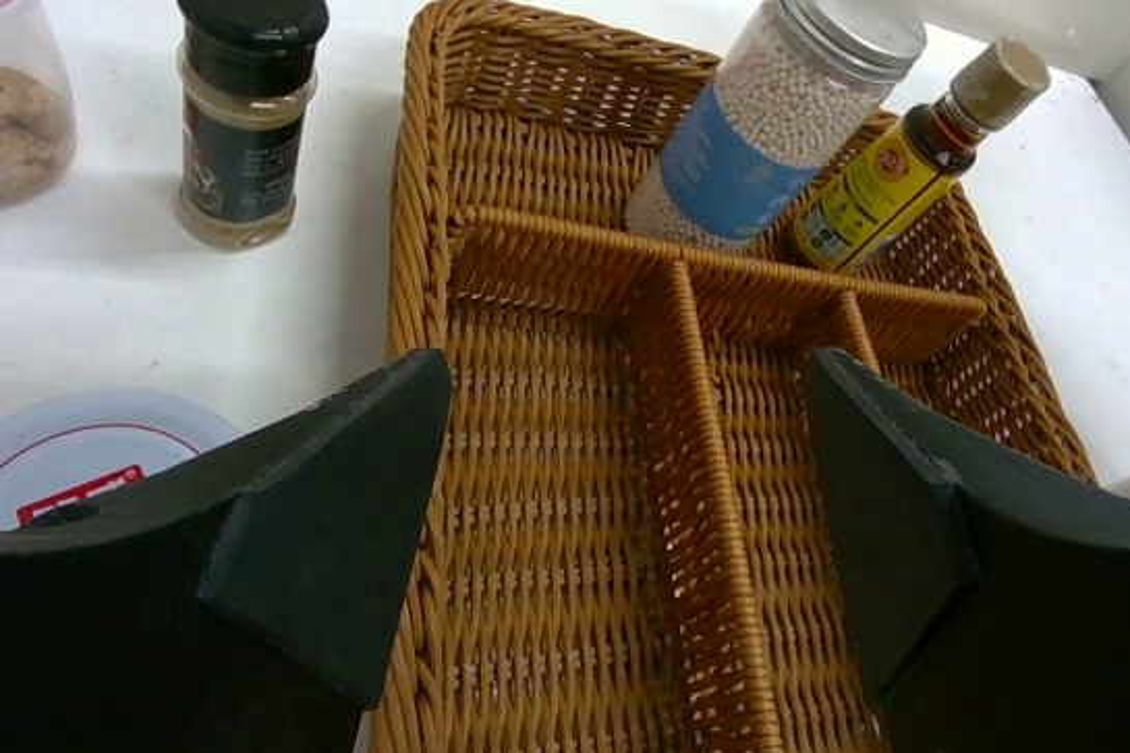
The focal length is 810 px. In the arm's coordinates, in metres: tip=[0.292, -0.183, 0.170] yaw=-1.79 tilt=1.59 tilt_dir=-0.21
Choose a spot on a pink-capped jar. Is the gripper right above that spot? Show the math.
Pink-capped jar: pixel (38, 140)
Where the gripper would land: (420, 611)
Error right in the picture: about -0.157 m
Error up in the picture: about 0.124 m
Picture right, in the arm's axes = (cos(yaw), sin(yaw)) = (cos(-1.79), sin(-1.79)) = (-0.217, -0.976)
Picture up, in the arm's axes = (-sin(yaw), cos(yaw)) = (0.976, -0.217)
Move = error right * picture right + error up * picture up = -0.157 * (-0.217, -0.976) + 0.124 * (0.976, -0.217) = (0.155, 0.126) m
Target = tip + move = (0.292, -0.183) + (0.155, 0.126) = (0.447, -0.057) m
Length of the move = sqrt(0.155^2 + 0.126^2) = 0.200 m
Lined up (within 0.02 m)? 0.200 >= 0.02, so no
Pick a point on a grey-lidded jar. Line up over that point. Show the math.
Grey-lidded jar: pixel (836, 36)
Where the gripper would land: (420, 611)
Error right in the picture: about 0.074 m
Error up in the picture: about 0.153 m
Picture right, in the arm's axes = (cos(yaw), sin(yaw)) = (cos(-1.79), sin(-1.79)) = (-0.217, -0.976)
Picture up, in the arm's axes = (-sin(yaw), cos(yaw)) = (0.976, -0.217)
Move = error right * picture right + error up * picture up = 0.074 * (-0.217, -0.976) + 0.153 * (0.976, -0.217) = (0.133, -0.105) m
Target = tip + move = (0.292, -0.183) + (0.133, -0.105) = (0.425, -0.288) m
Length of the move = sqrt(0.133^2 + (-0.105)^2) = 0.169 m
Lined up already (within 0.02 m)? 0.169 >= 0.02, so no
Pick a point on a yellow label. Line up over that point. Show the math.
Yellow label: pixel (886, 183)
Where the gripper would land: (420, 611)
Error right in the picture: about 0.152 m
Error up in the picture: about 0.178 m
Picture right, in the arm's axes = (cos(yaw), sin(yaw)) = (cos(-1.79), sin(-1.79)) = (-0.217, -0.976)
Picture up, in the arm's axes = (-sin(yaw), cos(yaw)) = (0.976, -0.217)
Move = error right * picture right + error up * picture up = 0.152 * (-0.217, -0.976) + 0.178 * (0.976, -0.217) = (0.141, -0.187) m
Target = tip + move = (0.292, -0.183) + (0.141, -0.187) = (0.433, -0.370) m
Length of the move = sqrt(0.141^2 + (-0.187)^2) = 0.234 m
Lined up already (within 0.02 m)? 0.234 >= 0.02, so no
